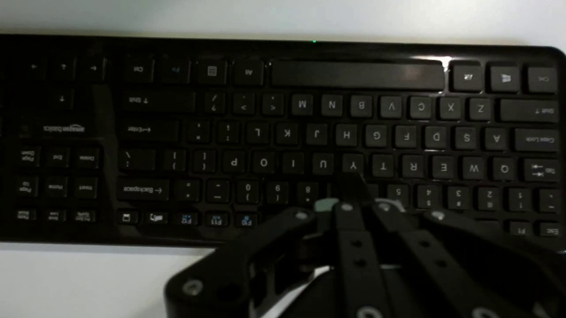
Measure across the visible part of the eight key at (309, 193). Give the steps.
Physical size ≈ 1.4 cm
Edges: (296, 193), (318, 193)
Size in pixels = 318 - 296 = 22 px
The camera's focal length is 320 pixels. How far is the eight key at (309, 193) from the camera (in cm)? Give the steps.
Distance from the camera = focal length · physical size / size in pixels = 320 · 1.4 / 22 = 20.4 cm
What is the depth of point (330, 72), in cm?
20.9
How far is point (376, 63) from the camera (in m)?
0.209
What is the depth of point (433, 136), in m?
0.206
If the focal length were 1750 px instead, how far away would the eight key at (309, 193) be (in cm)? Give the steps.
Distance from the camera = focal length · physical size / size in pixels = 1750 · 1.4 / 22 = 111.4 cm
